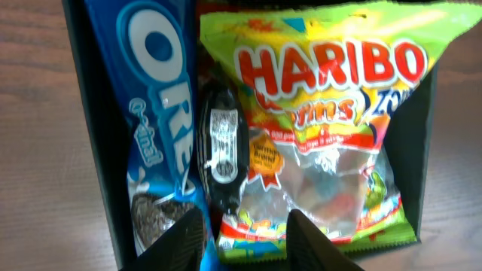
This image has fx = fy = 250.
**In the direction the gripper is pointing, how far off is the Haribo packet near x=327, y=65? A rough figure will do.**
6 cm

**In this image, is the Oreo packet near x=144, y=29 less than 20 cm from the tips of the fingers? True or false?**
true

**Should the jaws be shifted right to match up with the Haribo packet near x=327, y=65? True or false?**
true

